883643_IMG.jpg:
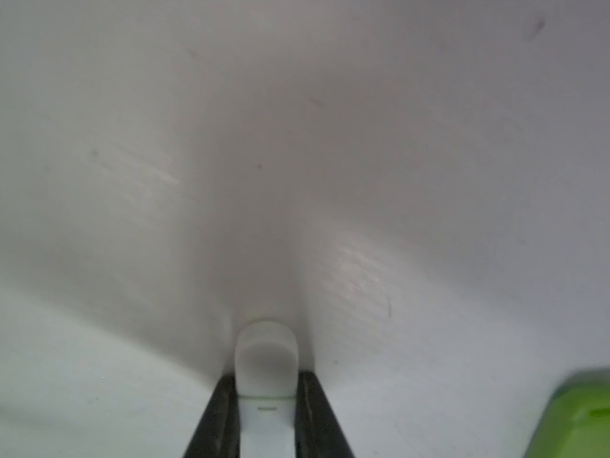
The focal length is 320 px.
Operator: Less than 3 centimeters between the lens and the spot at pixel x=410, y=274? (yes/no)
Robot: No.
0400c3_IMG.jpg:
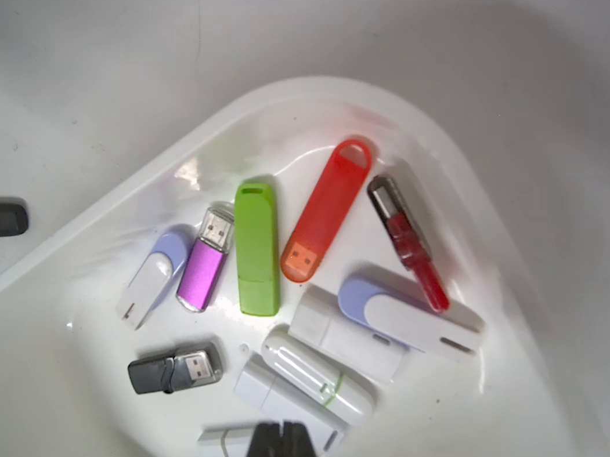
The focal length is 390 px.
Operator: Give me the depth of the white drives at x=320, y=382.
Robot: Approx. 19 centimeters.
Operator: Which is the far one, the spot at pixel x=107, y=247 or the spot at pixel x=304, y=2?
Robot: The spot at pixel x=107, y=247.
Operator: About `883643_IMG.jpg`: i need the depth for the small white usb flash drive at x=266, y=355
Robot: Approx. 8 centimeters.
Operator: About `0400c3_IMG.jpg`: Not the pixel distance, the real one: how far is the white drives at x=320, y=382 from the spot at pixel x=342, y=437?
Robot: Approx. 3 centimeters.
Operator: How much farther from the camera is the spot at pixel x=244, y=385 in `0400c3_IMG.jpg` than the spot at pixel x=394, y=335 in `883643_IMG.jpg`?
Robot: 11 centimeters.
